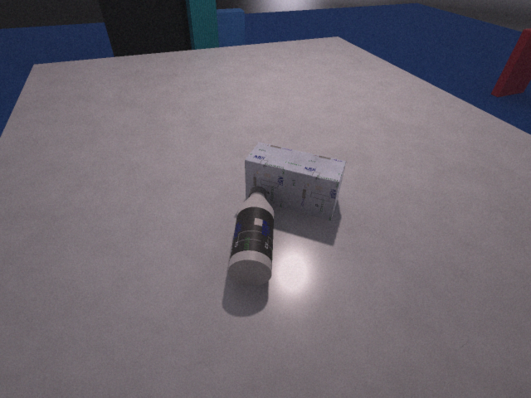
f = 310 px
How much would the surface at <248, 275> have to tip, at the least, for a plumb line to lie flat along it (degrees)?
0
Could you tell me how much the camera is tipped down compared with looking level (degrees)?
41
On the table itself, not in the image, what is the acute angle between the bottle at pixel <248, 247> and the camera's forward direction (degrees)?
2
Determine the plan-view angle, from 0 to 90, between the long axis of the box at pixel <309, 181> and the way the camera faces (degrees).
70
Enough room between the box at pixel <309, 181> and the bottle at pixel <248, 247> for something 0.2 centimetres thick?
yep
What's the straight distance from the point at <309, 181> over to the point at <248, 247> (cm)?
15.3
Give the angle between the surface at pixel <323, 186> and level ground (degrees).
90
